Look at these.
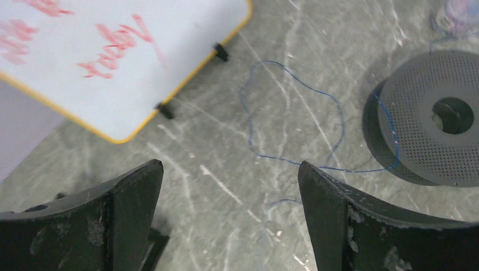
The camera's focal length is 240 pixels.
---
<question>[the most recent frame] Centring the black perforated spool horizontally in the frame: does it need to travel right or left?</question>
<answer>left</answer>
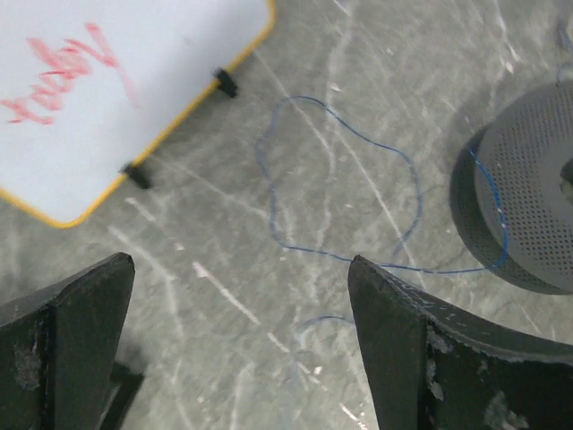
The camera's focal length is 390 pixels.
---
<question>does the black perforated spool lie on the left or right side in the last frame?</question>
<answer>right</answer>
